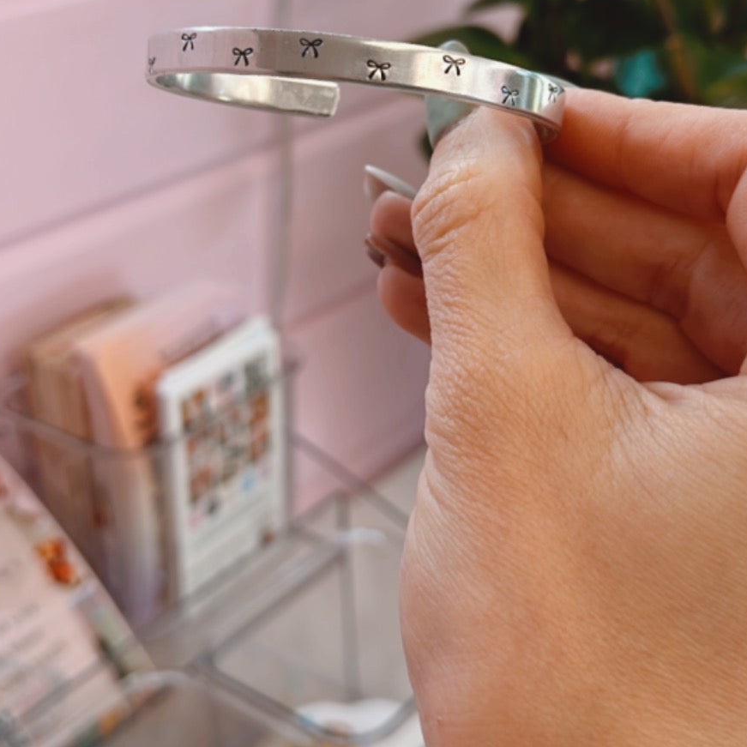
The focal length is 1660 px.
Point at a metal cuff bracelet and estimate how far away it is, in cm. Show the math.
Location: (334, 63)
Opposite edges: (150, 56), (564, 92)
Apparent size = √((564 - 150)² + (92 - 56)²) = 416 px
Physical size ≈ 7.3 cm
Distance = focal length · physical size / apparent size = 1660 · 7.3 / 416 = 29.1 cm
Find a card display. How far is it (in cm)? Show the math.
Location: (225, 451)
Opposite edges: (197, 591), (243, 325)
Apparent size = √((243 - 197)² + (591 - 325)²) = 270 px
Physical size ≈ 7.5 cm
Distance = focal length · physical size / apparent size = 1660 · 7.5 / 270 = 46.1 cm
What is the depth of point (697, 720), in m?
0.272
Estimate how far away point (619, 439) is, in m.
0.280
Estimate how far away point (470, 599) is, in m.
0.279
